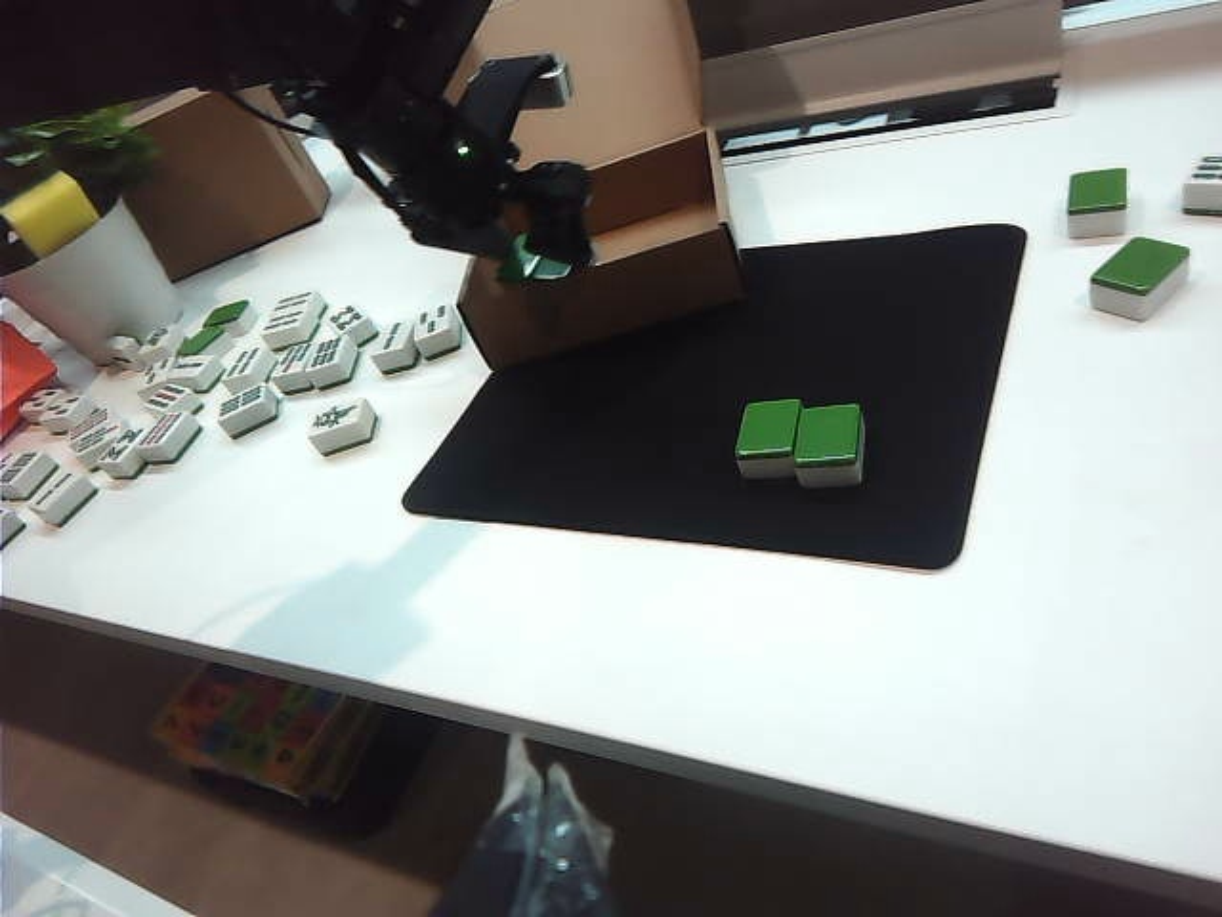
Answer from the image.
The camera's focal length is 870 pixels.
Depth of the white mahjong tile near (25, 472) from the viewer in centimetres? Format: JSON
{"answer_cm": 79.2}

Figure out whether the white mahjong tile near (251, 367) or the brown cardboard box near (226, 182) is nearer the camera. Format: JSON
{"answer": "white mahjong tile"}

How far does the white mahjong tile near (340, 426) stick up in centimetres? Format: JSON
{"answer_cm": 2.2}

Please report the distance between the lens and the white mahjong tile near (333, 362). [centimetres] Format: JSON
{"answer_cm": 73.6}

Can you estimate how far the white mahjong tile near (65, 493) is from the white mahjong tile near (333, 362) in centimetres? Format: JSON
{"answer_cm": 25.2}

